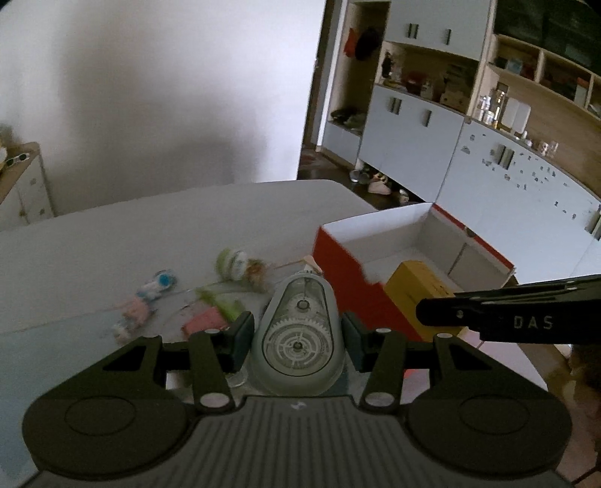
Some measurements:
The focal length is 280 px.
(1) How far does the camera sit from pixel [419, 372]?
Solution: around 32.1 centimeters
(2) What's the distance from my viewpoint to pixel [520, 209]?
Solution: around 138.9 centimeters
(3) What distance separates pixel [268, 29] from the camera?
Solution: around 90.9 centimeters
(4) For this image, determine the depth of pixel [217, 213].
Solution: around 53.6 centimeters
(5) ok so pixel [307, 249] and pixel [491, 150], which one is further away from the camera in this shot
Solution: pixel [491, 150]
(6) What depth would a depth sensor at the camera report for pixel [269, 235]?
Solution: around 50.4 centimeters
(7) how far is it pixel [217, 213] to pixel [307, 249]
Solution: around 19.4 centimeters
